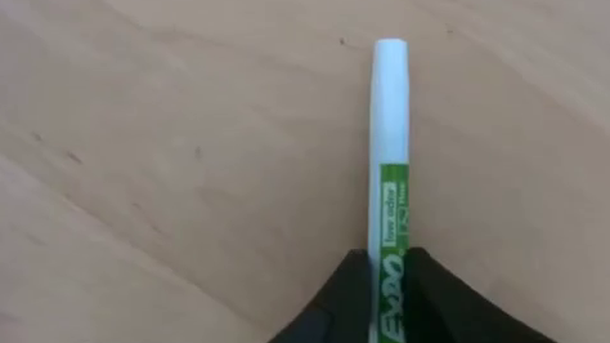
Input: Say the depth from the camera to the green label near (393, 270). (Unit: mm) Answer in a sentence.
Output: Relative to the camera, the green label near (393, 270) sits at a depth of 96 mm.
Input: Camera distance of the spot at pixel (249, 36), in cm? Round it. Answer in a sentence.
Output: Looking through the camera, the spot at pixel (249, 36) is about 11 cm away.
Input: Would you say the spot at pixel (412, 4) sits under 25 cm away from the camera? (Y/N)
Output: Y
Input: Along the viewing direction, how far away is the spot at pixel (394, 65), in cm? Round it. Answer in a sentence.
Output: The spot at pixel (394, 65) has a depth from the camera of 11 cm.
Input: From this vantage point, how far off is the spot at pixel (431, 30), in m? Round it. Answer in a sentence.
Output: The estimated depth of the spot at pixel (431, 30) from the camera is 0.11 m.
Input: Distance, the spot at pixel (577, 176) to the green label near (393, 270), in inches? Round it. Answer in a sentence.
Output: The real-world distance between the spot at pixel (577, 176) and the green label near (393, 270) is approximately 2 in.
